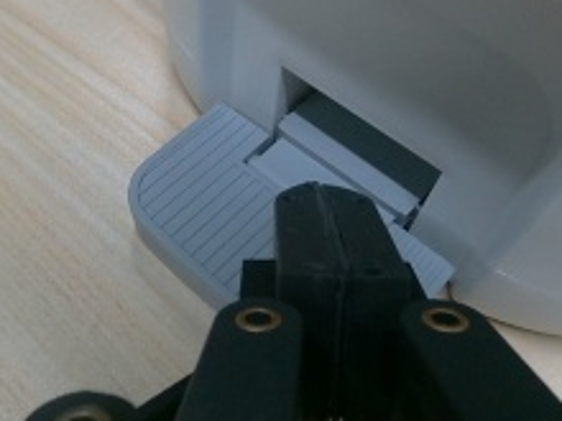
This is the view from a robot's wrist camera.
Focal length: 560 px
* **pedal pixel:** (208, 210)
